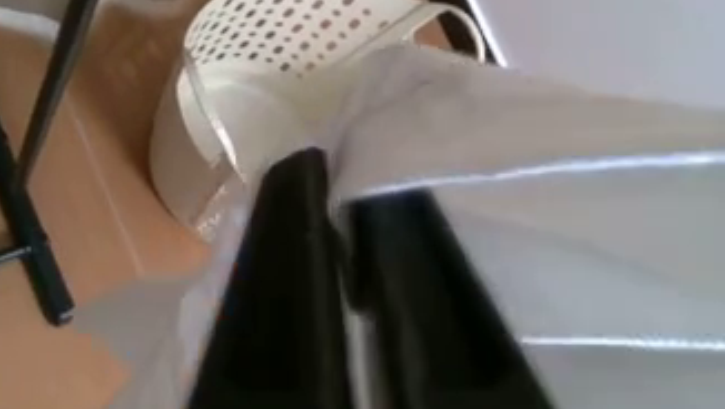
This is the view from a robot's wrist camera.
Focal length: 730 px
* **camera depth of the spot at (21,254):** 38.7 inches
* **far object the spot at (130,227) vs the spot at (646,34):** the spot at (646,34)
* **the spot at (723,3)/the spot at (23,227) farther from lens:** the spot at (723,3)
* **the spot at (159,232) z-depth:** 43.8 inches
* **the spot at (12,223) depth from viewpoint:** 39.1 inches
